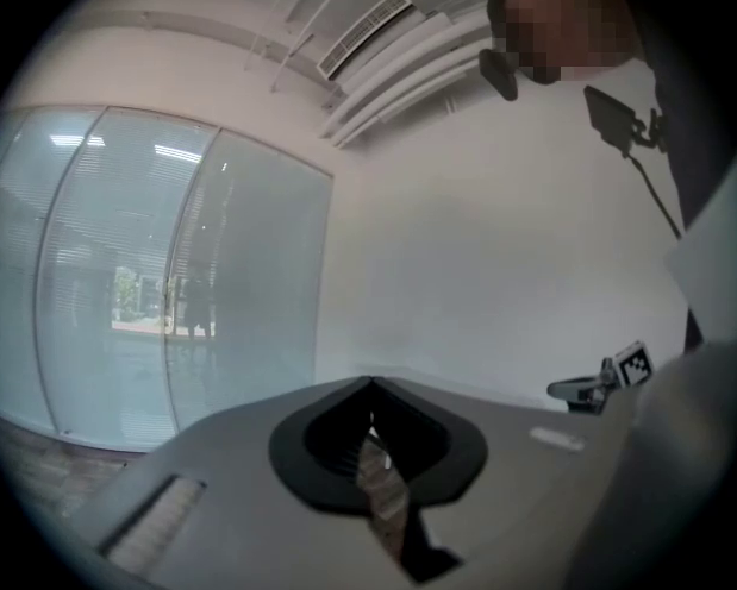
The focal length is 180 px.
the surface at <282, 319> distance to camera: 1.21 meters
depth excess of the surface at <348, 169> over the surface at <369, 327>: 0.22 meters
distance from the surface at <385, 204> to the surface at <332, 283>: 0.78 meters
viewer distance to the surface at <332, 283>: 1.46 meters
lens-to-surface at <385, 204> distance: 1.35 meters
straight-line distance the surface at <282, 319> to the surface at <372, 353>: 0.69 meters
